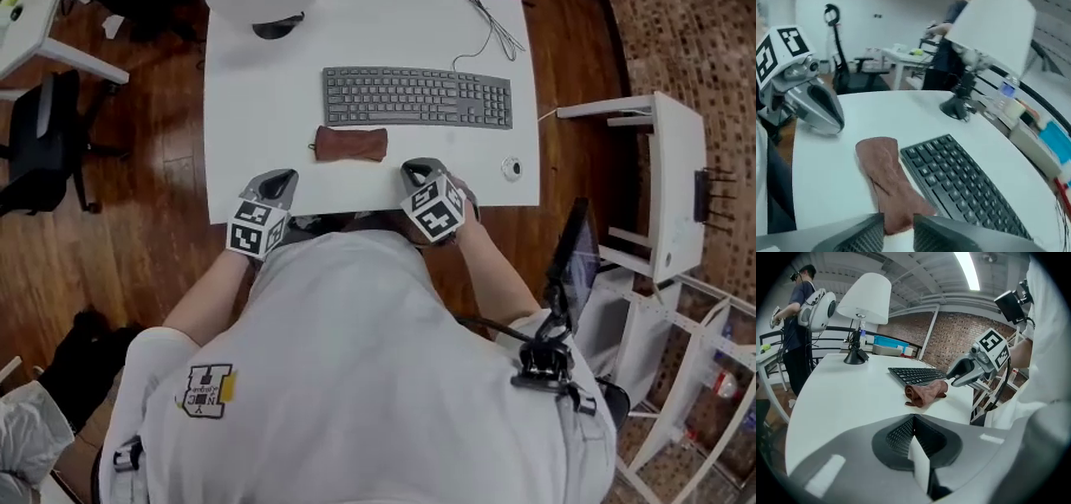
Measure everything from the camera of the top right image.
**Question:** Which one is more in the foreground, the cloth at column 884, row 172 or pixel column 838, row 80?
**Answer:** the cloth at column 884, row 172

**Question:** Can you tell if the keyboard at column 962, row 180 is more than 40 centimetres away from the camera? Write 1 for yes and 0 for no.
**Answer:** 0

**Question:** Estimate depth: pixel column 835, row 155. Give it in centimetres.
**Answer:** 18.1 centimetres

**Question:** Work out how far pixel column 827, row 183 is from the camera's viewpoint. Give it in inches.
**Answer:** 5.5 inches

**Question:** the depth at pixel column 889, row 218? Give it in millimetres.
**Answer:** 125 millimetres

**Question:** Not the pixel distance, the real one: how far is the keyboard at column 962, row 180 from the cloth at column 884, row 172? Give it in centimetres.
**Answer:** 12.8 centimetres

